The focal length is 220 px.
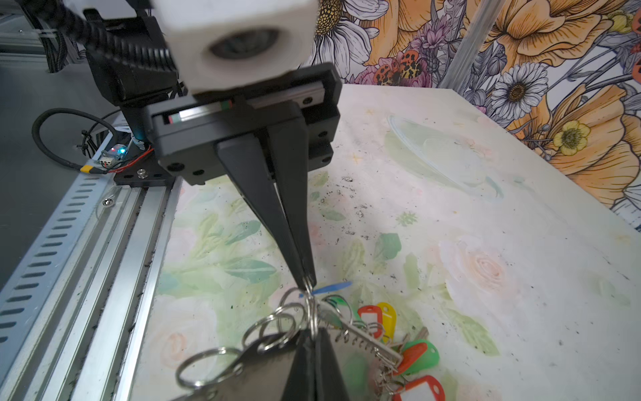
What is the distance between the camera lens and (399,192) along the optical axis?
1.167 ft

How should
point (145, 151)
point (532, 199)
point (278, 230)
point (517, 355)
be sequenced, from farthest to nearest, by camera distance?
point (532, 199)
point (145, 151)
point (517, 355)
point (278, 230)

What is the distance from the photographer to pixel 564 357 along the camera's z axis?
22.7cm

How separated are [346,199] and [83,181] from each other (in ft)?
1.159

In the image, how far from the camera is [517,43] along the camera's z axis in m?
0.558

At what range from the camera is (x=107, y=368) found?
18.2cm

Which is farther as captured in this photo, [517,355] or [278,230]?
[517,355]

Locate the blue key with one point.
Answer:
(330,288)

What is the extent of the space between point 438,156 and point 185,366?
1.583ft

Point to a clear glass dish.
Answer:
[444,153]

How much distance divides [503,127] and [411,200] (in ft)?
1.574

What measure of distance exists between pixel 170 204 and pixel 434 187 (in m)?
0.398

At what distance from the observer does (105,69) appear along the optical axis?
239 millimetres

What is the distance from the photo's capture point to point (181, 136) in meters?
0.108

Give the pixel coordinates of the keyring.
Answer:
[279,342]

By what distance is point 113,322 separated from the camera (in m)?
0.203

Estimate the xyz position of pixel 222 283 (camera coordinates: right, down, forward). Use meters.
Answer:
(-0.094, 0.070, 0.233)

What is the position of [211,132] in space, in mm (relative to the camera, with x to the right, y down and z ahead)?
(-50, -36, 110)

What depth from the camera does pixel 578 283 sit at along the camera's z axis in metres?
0.287

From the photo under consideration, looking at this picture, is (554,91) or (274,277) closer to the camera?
(274,277)
